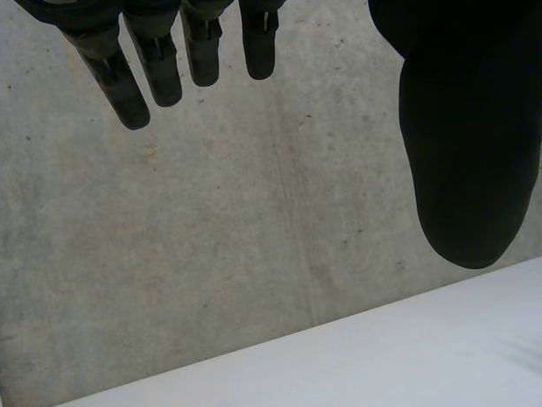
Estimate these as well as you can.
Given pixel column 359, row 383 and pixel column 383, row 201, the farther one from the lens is pixel column 383, row 201.
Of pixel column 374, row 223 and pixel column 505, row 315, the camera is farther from pixel column 374, row 223.
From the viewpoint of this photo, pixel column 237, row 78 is 26.9 inches away.
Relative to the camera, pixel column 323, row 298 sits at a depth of 27.9 inches.
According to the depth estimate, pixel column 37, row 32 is 23.8 inches from the camera.
